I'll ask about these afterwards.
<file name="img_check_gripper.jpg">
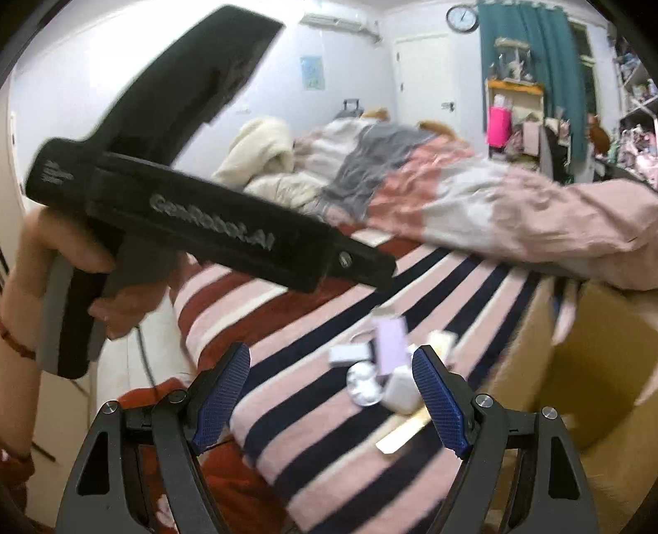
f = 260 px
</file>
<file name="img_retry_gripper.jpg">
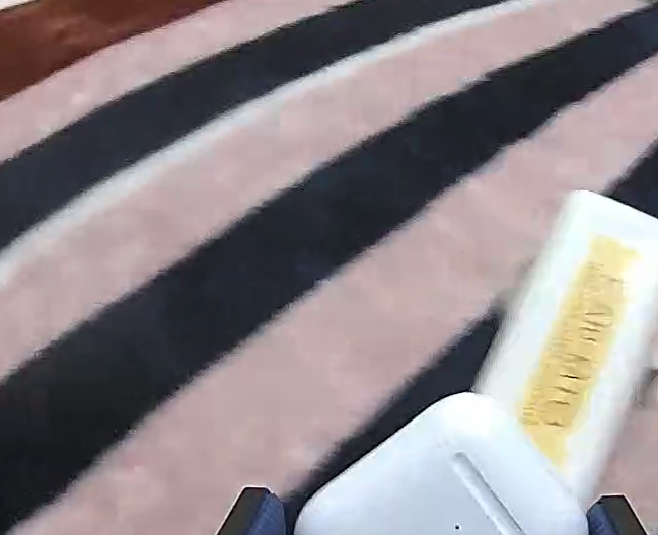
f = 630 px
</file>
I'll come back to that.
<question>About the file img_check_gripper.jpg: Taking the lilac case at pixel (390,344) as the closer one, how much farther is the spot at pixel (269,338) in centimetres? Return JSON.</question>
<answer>{"estimate_cm": 5.6}</answer>
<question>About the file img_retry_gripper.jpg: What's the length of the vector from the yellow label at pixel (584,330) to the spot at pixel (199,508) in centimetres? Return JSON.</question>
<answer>{"estimate_cm": 9.3}</answer>
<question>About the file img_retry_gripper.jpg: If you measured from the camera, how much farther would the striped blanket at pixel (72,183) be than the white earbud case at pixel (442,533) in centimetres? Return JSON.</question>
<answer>{"estimate_cm": 7.3}</answer>
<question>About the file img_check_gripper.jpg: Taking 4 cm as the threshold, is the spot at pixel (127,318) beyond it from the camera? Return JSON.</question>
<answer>{"estimate": true}</answer>
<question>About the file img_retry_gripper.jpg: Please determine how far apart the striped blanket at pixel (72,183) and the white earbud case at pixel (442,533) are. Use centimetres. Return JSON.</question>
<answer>{"estimate_cm": 14.3}</answer>
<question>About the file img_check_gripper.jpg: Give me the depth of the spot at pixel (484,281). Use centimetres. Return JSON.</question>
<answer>{"estimate_cm": 42.1}</answer>
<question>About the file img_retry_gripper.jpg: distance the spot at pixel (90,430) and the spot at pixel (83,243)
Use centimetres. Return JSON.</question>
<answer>{"estimate_cm": 5.5}</answer>
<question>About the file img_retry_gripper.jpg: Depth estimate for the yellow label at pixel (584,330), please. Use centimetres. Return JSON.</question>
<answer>{"estimate_cm": 13.0}</answer>
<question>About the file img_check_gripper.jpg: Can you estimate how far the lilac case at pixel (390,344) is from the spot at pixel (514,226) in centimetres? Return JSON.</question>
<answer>{"estimate_cm": 35.6}</answer>
